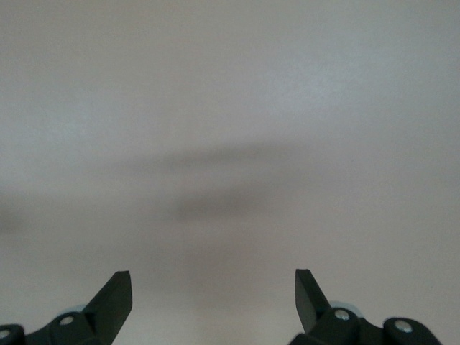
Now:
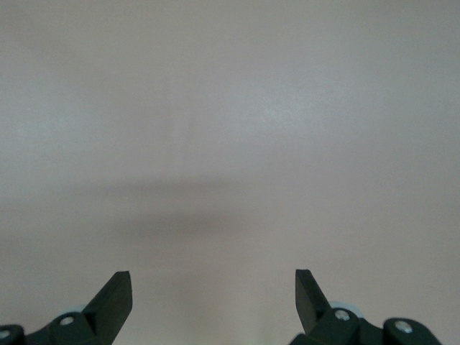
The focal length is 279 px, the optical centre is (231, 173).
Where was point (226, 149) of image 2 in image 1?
[232, 154]
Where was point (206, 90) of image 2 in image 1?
[201, 83]
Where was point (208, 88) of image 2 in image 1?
[204, 79]
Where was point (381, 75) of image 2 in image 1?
[440, 33]
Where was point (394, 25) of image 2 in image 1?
out of view
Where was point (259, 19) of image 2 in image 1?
out of view
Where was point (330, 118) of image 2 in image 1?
[365, 103]
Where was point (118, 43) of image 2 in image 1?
[94, 37]
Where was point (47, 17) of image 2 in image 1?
[14, 17]
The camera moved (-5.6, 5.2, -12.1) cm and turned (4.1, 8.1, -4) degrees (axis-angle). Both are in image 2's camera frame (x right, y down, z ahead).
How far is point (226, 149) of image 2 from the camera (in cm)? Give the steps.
Match in image 1: (232, 154)
Lens distortion: small
With the camera's turn undone = (232, 154) rotated by (-4.1, -8.1, 4) degrees = (193, 173)
Shift in x = 193 - 226 = -33 px
Pixels from centre = 193 - 231 = -38 px
Depth = (focal length * move right - pixels from centre * move ahead) / shift = (279 * (-5.6) - (-38) * (-12.1)) / (-33) = (-1562.4 - 459.8) / (-33) = -2022.2 / (-33) = 61.3 cm
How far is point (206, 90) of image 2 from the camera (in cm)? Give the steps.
Match in image 1: (201, 83)
Lens distortion: small
With the camera's turn undone = (201, 83) rotated by (-4.1, -8.1, 4) degrees = (167, 99)
Shift in x = 167 - 206 = -39 px
Pixels from centre = 167 - 231 = -64 px
Depth = (focal length * move right - pixels from centre * move ahead) / shift = (279 * (-5.6) - (-64) * (-12.1)) / (-39) = (-1562.4 - 774.4) / (-39) = -2336.8 / (-39) = 59.9 cm
